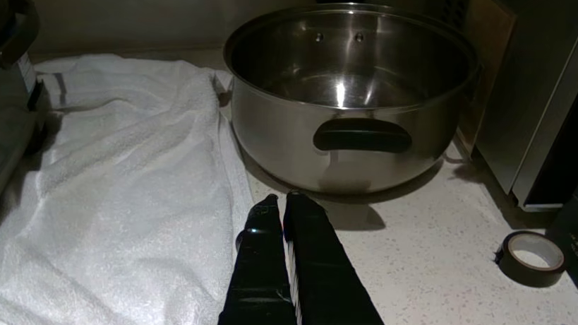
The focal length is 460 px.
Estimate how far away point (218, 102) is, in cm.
57.0
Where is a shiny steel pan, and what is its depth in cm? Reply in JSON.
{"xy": [351, 93], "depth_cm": 55.6}
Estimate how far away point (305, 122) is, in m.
0.396
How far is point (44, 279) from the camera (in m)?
0.399
